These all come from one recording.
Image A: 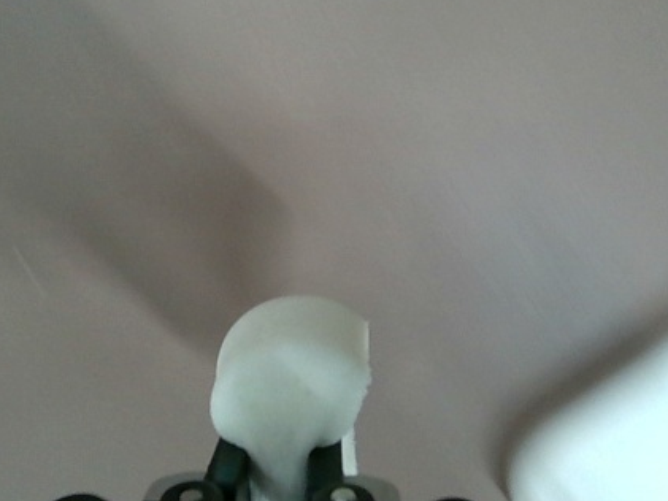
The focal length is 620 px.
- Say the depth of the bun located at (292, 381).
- Somewhere near 0.134 m.
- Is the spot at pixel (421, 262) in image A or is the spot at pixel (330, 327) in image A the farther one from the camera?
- The spot at pixel (421, 262) in image A is deeper.
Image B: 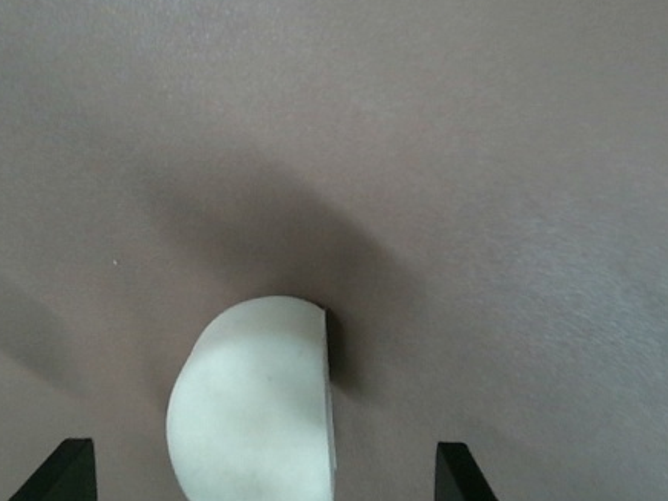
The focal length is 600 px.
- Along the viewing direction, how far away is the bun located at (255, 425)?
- It's about 0.147 m away.
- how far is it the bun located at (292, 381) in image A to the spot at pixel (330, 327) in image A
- ~0.015 m
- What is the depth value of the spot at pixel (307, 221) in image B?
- It's about 0.170 m away.
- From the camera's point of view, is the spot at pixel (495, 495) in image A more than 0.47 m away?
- no
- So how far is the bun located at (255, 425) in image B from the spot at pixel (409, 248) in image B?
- Roughly 0.065 m.
